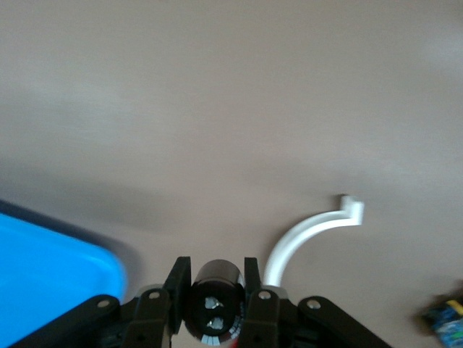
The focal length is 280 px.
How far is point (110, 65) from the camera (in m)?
0.28
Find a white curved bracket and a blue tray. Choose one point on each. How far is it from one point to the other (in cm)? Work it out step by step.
White curved bracket: at (349, 215), depth ~ 28.8 cm
Blue tray: at (52, 271), depth ~ 30.6 cm
Difference across the image ~ 32.6 cm
Depth difference = 30.6 - 28.8 = 1.8 cm
Distance = sqrt(difference across the image**2 + depth difference**2) = sqrt(32.6**2 + 1.8**2) = 32.6 cm
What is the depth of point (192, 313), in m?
0.13
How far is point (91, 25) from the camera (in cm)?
28.0
